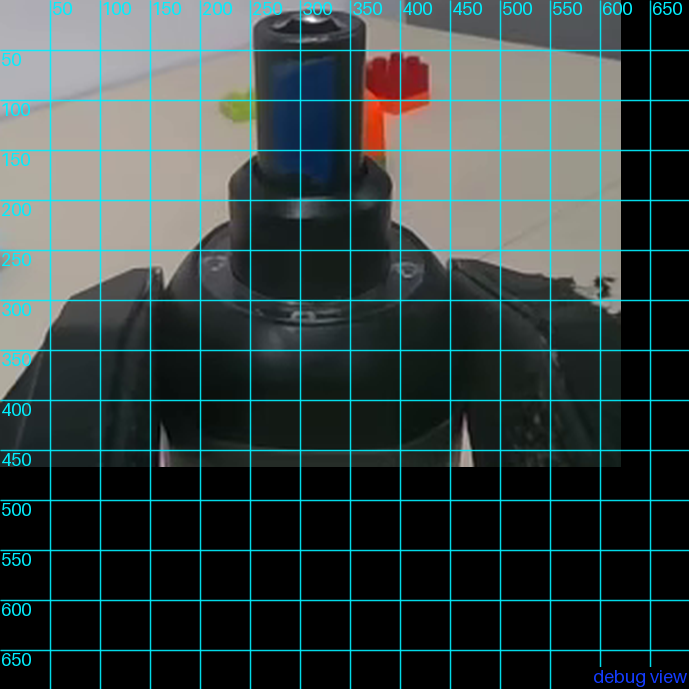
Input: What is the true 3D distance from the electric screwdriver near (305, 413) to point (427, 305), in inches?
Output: 0.6 inches
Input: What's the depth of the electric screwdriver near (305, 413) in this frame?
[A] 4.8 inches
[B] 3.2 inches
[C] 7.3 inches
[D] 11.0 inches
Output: [B] 3.2 inches
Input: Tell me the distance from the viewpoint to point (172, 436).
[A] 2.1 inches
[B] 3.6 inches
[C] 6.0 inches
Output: [B] 3.6 inches
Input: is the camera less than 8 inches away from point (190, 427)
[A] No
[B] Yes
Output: [B] Yes
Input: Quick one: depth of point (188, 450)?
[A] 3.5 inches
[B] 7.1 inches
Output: [A] 3.5 inches
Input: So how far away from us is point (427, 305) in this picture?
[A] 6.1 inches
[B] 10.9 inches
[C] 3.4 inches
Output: [C] 3.4 inches
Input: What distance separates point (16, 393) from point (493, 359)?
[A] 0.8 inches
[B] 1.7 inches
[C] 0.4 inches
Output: [B] 1.7 inches
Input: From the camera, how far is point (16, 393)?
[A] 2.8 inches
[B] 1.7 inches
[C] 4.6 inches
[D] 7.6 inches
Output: [A] 2.8 inches
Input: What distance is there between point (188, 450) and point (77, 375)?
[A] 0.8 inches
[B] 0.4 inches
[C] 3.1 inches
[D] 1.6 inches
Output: [A] 0.8 inches
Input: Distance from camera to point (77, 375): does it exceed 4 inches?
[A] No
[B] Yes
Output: [A] No
